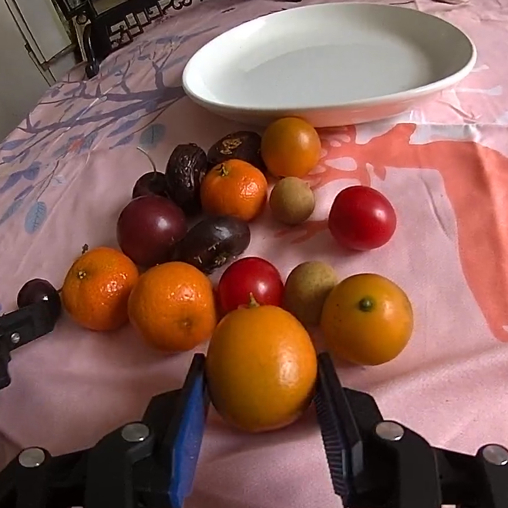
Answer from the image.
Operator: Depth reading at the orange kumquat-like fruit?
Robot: Depth: 10.0 centimetres.
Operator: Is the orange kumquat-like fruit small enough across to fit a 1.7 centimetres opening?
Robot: No
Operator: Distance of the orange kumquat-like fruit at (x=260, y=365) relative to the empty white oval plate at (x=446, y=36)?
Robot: The distance is about 32.8 centimetres.
